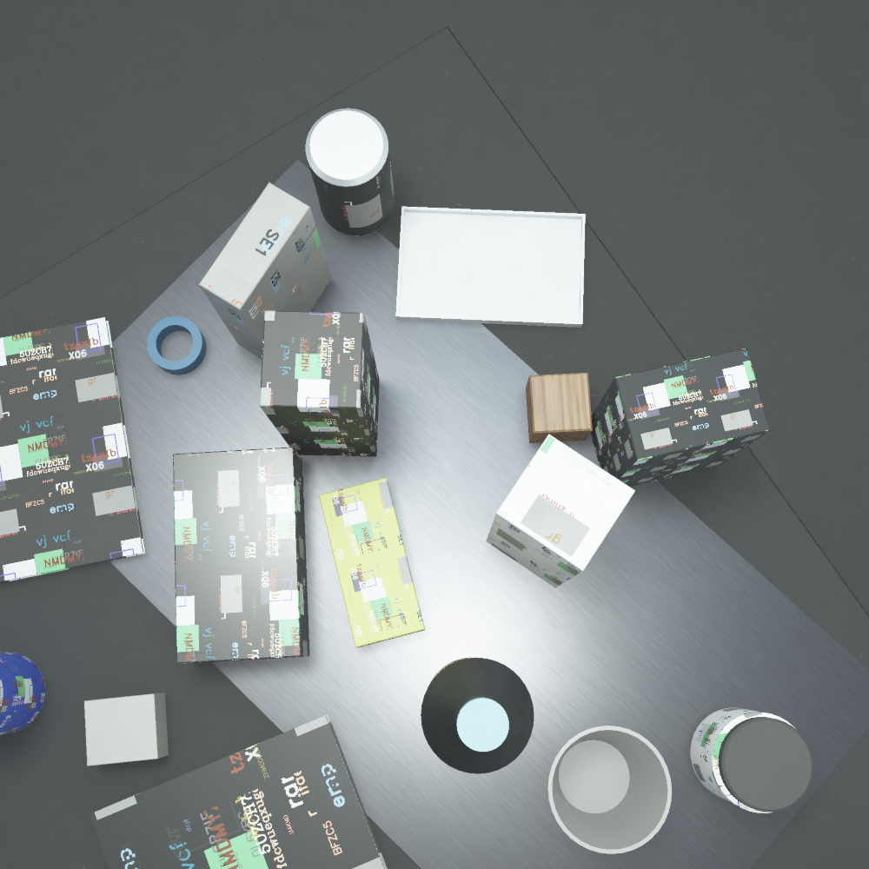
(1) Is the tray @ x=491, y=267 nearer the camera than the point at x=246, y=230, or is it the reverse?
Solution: The point at x=246, y=230 is closest.
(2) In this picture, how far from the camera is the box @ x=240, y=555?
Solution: Somewhere near 94.4 cm.
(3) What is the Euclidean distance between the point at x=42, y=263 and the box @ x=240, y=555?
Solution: Best guess: 92.6 cm.
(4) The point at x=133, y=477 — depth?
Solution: Looks like 101.9 cm.
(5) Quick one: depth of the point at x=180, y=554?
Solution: Approximately 94.4 cm.
